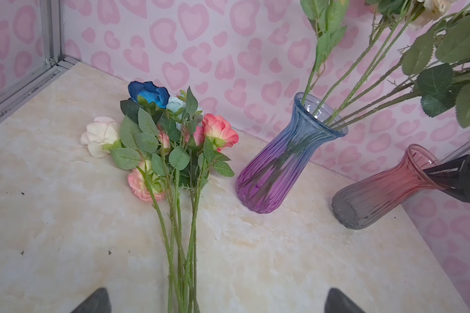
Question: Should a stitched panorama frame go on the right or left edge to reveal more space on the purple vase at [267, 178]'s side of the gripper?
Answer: right

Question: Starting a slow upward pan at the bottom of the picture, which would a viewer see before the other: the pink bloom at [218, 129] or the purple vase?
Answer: the purple vase

